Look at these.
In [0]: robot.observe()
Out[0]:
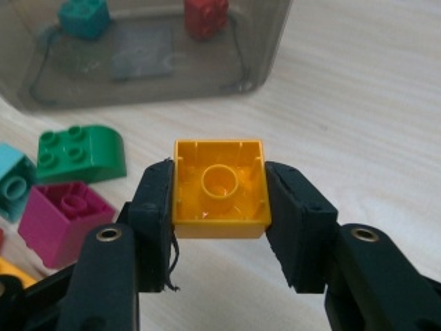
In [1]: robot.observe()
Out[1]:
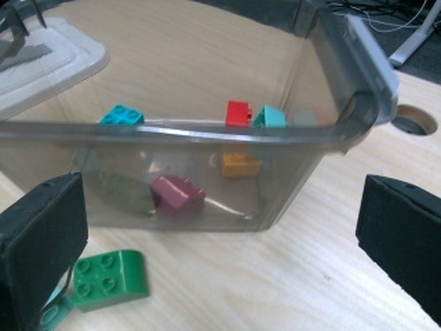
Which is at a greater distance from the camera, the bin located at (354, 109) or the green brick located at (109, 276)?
green brick

